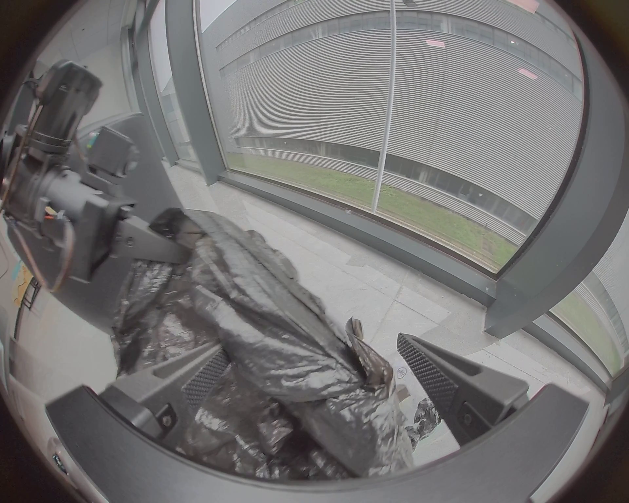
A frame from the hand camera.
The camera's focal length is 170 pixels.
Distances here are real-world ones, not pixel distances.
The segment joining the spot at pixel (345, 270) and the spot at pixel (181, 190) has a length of 1.24 m.
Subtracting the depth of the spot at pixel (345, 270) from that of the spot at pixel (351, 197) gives 0.09 m.
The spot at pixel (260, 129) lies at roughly 0.59 m from the camera.
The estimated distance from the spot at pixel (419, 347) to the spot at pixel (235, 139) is 1.02 m.
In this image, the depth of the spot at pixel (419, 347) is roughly 0.07 m.
